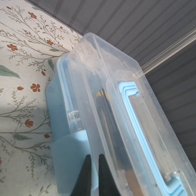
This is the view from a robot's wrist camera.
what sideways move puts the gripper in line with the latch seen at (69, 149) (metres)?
It comes to 0.02 m left.
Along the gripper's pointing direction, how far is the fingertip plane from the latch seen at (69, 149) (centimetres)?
1 cm forward.
